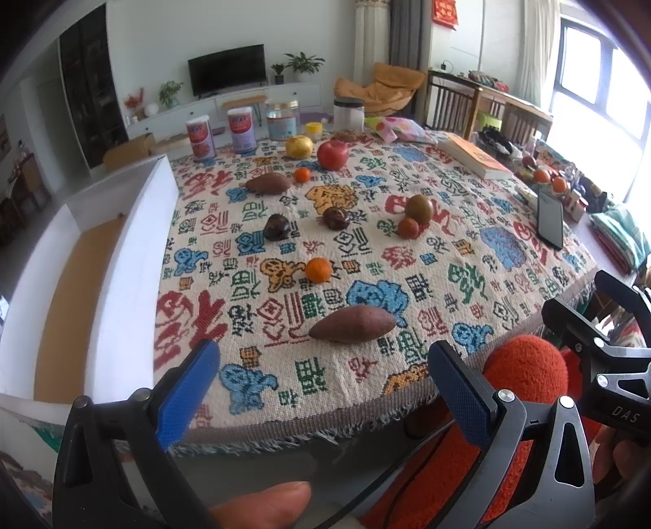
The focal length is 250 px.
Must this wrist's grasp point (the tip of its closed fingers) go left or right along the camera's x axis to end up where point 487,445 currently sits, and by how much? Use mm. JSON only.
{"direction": "right", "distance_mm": 46}

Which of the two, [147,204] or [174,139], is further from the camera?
[174,139]

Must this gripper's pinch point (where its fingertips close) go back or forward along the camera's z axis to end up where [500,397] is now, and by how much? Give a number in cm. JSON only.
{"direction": "back", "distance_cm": 6.8}

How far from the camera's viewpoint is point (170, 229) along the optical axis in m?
0.39

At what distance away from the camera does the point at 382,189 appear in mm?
446

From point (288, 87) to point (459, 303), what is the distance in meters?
2.95

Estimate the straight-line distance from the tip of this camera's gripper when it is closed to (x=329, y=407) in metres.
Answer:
0.13

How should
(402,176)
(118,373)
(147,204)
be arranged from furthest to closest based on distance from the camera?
(402,176) > (147,204) > (118,373)

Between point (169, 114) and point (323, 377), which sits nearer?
point (323, 377)

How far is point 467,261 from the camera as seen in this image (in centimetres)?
33.2

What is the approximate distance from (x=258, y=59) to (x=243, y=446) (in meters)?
3.17

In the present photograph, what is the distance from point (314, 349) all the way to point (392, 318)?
8.7cm

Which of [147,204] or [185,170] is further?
[185,170]

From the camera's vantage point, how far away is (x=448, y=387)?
0.09 m

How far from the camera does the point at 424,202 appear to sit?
363 millimetres

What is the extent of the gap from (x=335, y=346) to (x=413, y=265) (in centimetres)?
15.9

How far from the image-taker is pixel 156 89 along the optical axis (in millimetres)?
1865

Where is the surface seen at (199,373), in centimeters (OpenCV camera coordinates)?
(-5.0, 4.2, 8.7)

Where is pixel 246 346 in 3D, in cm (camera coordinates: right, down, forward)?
(-8.3, 8.4, 25.7)

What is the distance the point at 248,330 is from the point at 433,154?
2.064ft

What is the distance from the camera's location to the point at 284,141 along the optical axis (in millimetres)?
599

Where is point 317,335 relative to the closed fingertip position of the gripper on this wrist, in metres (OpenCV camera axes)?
(-0.004, 0.033, 0.121)

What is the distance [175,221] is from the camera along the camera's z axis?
40.9 centimetres

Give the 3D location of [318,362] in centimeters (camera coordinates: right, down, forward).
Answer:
(-0.4, 9.6, 24.5)

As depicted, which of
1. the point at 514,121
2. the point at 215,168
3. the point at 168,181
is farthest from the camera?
the point at 514,121

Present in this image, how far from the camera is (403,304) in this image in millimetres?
289

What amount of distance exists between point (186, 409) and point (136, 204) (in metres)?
0.34
